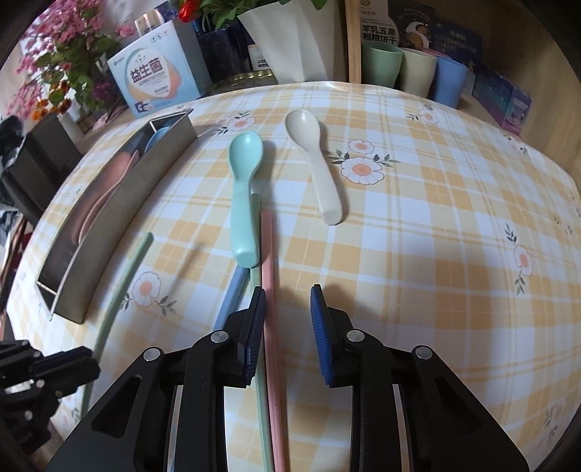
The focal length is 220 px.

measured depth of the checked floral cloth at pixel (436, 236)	14.2 cm.
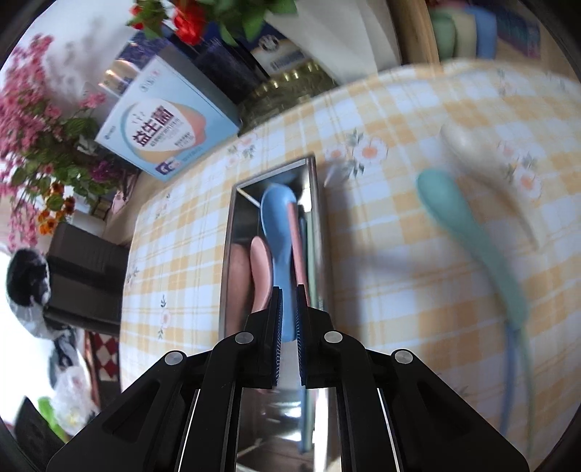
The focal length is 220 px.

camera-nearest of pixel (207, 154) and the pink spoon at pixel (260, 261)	The pink spoon at pixel (260, 261).
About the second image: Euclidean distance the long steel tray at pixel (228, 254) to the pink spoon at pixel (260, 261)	3.0 cm.
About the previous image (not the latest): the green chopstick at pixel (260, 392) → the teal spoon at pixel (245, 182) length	14.7 cm.
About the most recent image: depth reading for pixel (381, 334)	15.0 cm.
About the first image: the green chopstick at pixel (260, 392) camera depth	10.5 cm.
